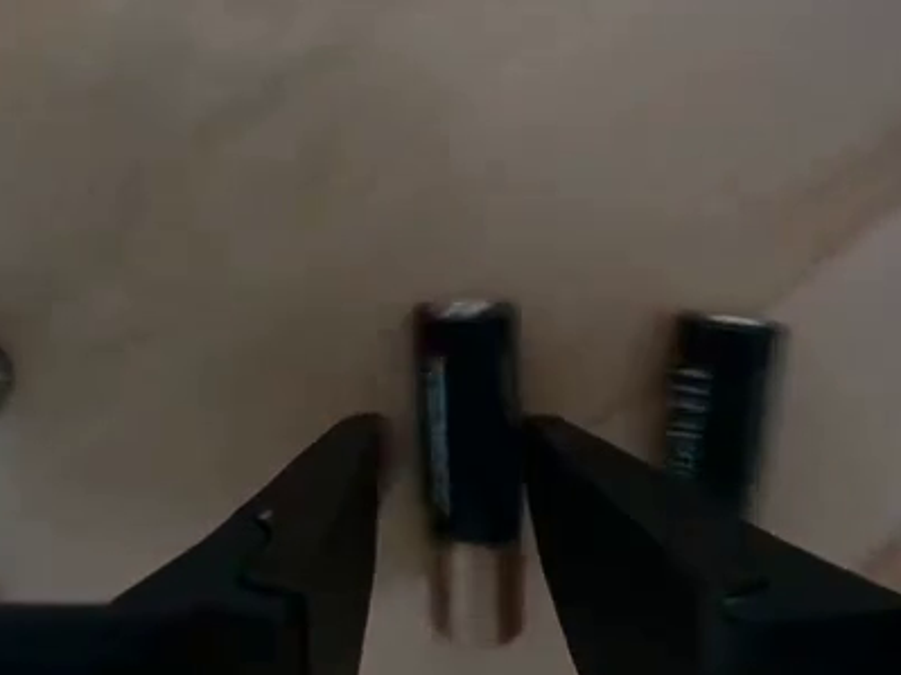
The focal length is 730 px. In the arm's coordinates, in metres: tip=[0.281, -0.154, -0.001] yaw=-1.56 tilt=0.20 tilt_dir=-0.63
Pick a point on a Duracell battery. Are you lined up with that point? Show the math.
Duracell battery: at (470, 411)
Where the gripper would land: (449, 445)
Error right in the picture ≈ 0.002 m
Error up in the picture ≈ 0.007 m
Picture right, in the arm's axes = (cos(yaw), sin(yaw)) = (cos(-1.56), sin(-1.56)) = (0.011, -1.000)
Picture up, in the arm's axes = (-sin(yaw), cos(yaw)) = (1.000, 0.011)
Move = error right × picture right + error up × picture up = 0.002 × (0.011, -1.000) + 0.007 × (1.000, 0.011) = (0.007, -0.002) m
Goal = tip + move = (0.281, -0.154) + (0.007, -0.002) = (0.288, -0.156) m
Length of the move = √(0.007² + (-0.002)²) = 0.007 m
Lined up (within 0.02 m)? 0.007 < 0.02, so yes
